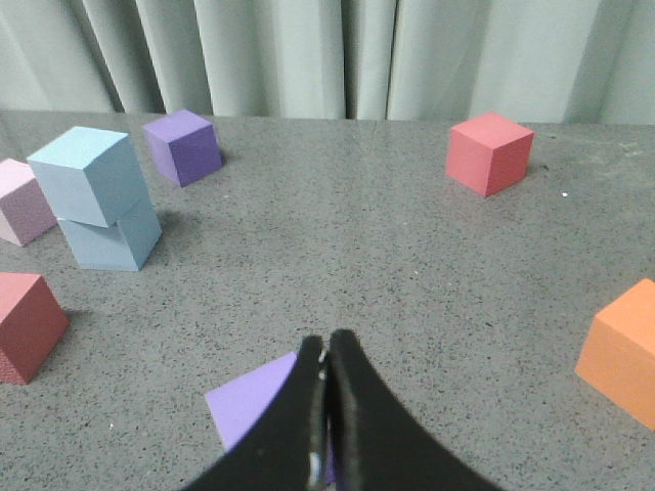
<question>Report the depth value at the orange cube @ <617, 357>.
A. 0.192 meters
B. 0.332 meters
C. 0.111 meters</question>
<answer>B.</answer>
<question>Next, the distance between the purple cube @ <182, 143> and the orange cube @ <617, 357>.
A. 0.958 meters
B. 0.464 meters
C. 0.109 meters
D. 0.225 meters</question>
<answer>B.</answer>
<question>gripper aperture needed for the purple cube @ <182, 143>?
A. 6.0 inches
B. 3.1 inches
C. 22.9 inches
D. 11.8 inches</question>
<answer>B.</answer>
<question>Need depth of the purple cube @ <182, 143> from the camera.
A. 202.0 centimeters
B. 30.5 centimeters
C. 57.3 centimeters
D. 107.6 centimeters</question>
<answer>C.</answer>
